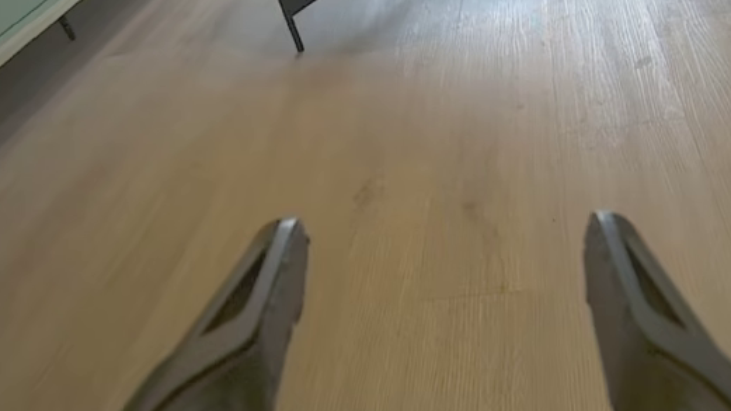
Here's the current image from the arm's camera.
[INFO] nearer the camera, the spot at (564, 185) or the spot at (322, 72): The spot at (564, 185)
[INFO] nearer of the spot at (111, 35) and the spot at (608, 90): The spot at (608, 90)
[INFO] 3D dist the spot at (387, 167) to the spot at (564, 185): 27.4 centimetres
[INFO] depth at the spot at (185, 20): 179.8 centimetres
